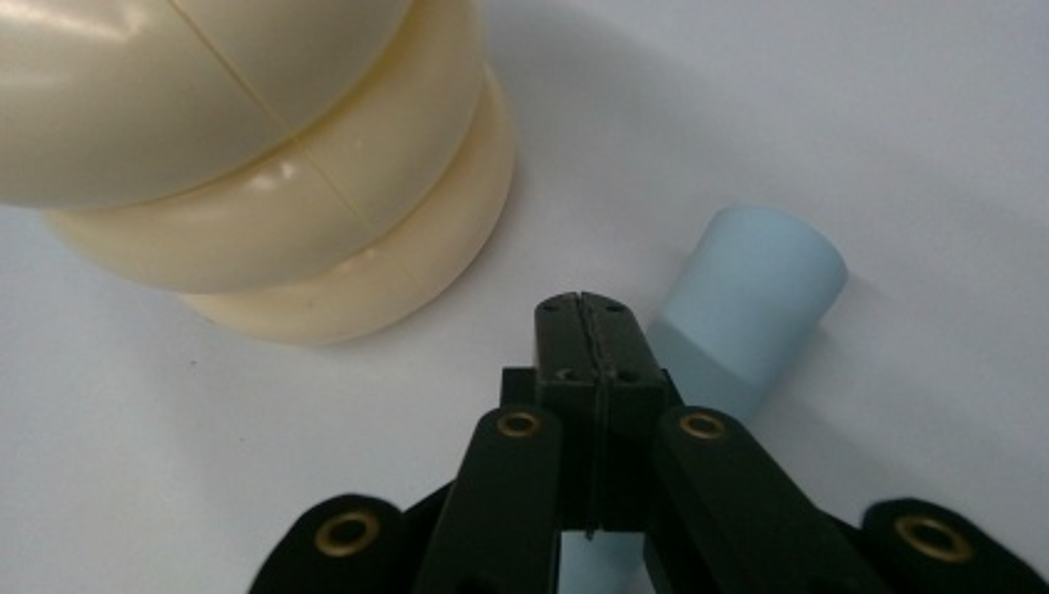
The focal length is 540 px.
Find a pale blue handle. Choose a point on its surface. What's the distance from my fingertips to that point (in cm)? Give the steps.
Where the fingertips would meet: at (566, 328), depth ≈ 11.2 cm
Pale blue handle: at (758, 285), depth ≈ 10.7 cm
Forward = object depth - fingertip depth = 10.7 - 11.2 = -0.5 cm
Right of the fingertips ≈ 3.8 cm
Down from the fingertips ≈ -0.9 cm
Straight-line distance = √(forward² + right² + down²) = √((-0.5)² + 3.8² + (-0.9)²) = 3.9 cm
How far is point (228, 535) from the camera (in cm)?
13.2
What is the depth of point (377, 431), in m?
0.14
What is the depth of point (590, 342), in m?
0.09
